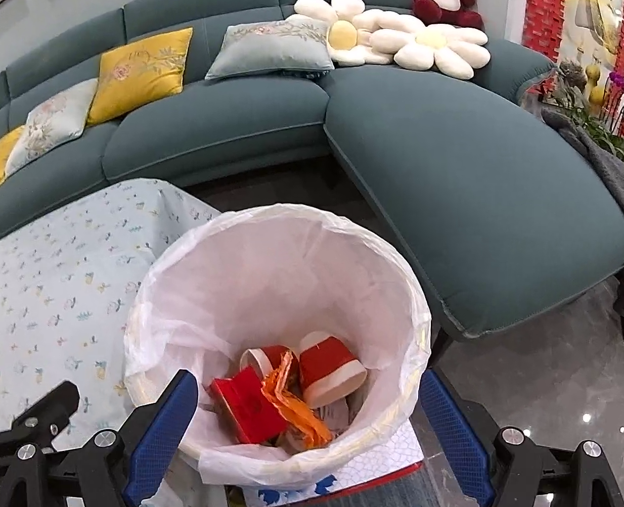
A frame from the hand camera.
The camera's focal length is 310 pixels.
Q: How far does the white plastic bag at (x=286, y=264) sit from the red box at (x=247, y=405)?
(A) 12.7in
(B) 6.9in
(C) 2.1in
(D) 3.8in
A: B
Q: How far does the spot at (x=245, y=150) sit from the spot at (x=359, y=128)?
(A) 20.6in
(B) 29.9in
(C) 14.2in
A: C
Q: How far does the teal corner sofa at (x=460, y=177) sit from the spot at (x=204, y=273)?
(A) 17.3in
(B) 9.2in
A: A
Q: How far does the spot at (x=353, y=105) sit from the spot at (x=326, y=117)?
(A) 0.6in
(B) 1.2in
(C) 2.3in
(D) 4.4in
A: D
Q: How far does the spot at (x=448, y=190) sit from the spot at (x=215, y=293)?
(A) 10.3in
(B) 15.6in
A: B
Q: what is distance of the spot at (x=448, y=190) to the camera
(A) 19.0in
(B) 30.9in
A: A
